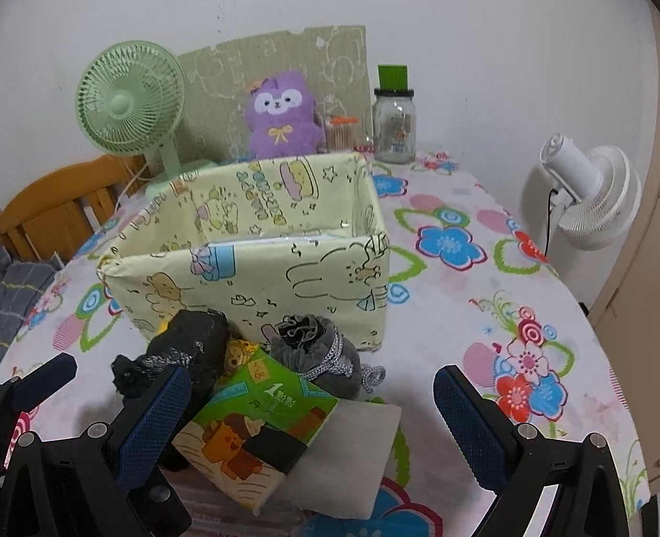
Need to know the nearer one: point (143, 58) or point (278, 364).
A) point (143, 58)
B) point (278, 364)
B
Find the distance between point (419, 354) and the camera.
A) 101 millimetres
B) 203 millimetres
B
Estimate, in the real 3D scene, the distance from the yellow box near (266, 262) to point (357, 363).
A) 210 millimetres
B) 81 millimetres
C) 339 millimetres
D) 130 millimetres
B
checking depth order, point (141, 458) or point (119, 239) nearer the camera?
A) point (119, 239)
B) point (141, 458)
B
